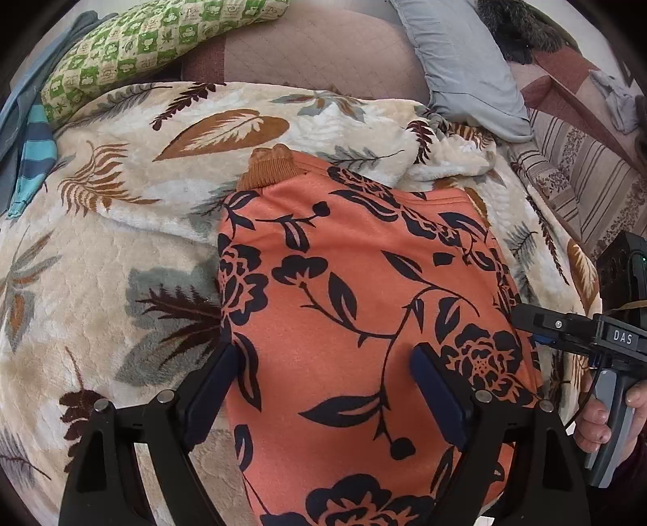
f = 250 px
Is distance camera to the surface at x=318, y=155 smaller than 100 millimeters? -> Nope
please estimate depth for the surface at x=454, y=319
I need it in millimetres. -> 132 millimeters
Okay, the surface at x=397, y=309 versus the surface at x=323, y=403: which one's closer to the camera? -> The surface at x=323, y=403
How far away does the surface at x=389, y=327 sit from the point where this was shot? I need it in millimetres. -> 118 millimeters
How far does the camera sit from the surface at x=232, y=419? I need it in millimetres. -> 95 millimeters
Roughly how far is the surface at x=323, y=403 from the surface at x=389, y=327 in the actual scene? I need it in millimetres. -> 49 millimeters
Depth to the surface at x=238, y=469, please. I need it in millimetres. -> 107 millimeters
